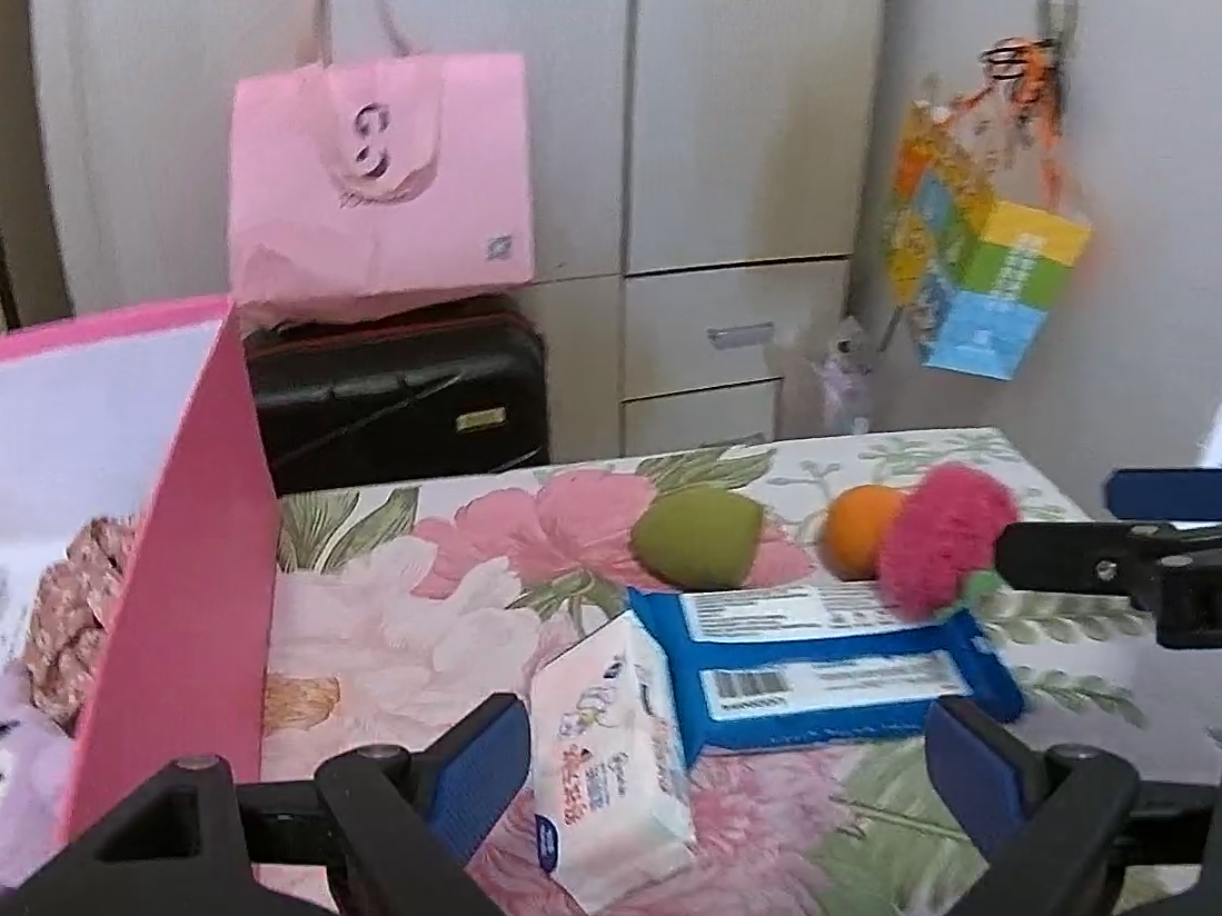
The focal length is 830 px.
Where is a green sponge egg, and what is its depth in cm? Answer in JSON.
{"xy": [694, 538], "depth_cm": 31.7}
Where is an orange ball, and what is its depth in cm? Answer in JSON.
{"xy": [861, 514], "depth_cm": 33.3}
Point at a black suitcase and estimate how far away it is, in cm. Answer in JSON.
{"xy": [428, 392], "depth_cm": 76.3}
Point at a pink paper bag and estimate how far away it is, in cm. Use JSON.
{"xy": [378, 192], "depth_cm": 72.5}
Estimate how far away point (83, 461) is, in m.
0.282
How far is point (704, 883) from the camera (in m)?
0.226
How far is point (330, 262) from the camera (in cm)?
72.2
